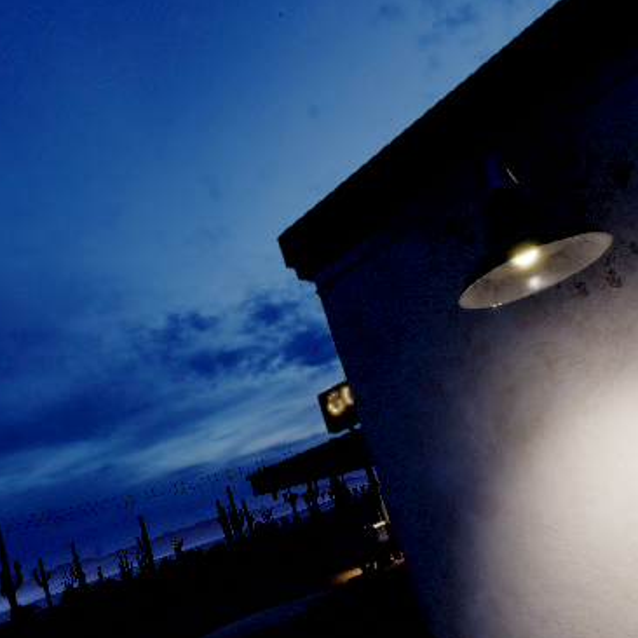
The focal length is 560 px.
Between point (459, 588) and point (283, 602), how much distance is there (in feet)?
62.9

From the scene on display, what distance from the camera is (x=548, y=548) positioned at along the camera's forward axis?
208cm

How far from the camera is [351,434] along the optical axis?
1665 cm

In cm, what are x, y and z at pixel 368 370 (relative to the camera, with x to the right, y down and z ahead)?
(26, 27, 274)

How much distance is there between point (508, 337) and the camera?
227cm

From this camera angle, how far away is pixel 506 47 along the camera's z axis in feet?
7.47

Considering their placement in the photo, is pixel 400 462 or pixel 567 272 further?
pixel 400 462

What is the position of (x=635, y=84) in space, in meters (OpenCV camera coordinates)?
(1.09, -0.78, 2.03)

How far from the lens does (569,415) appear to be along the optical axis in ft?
6.80

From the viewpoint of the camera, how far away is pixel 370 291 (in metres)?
2.76

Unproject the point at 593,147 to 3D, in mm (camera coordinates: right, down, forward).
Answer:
(1000, -596, 2109)

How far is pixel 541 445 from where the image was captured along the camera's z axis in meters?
2.13

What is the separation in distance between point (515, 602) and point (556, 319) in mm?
1176

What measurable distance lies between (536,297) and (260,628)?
16624 millimetres

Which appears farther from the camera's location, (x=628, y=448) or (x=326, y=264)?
(x=326, y=264)

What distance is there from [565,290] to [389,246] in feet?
2.80

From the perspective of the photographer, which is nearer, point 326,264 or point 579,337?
point 579,337

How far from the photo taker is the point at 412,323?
2.58 metres

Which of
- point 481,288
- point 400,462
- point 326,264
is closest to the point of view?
point 481,288

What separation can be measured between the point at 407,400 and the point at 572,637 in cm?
119

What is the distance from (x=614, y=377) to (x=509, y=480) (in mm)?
580

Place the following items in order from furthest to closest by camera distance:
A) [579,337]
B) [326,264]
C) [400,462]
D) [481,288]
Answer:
[326,264] → [400,462] → [579,337] → [481,288]

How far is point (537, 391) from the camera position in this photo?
2.16m
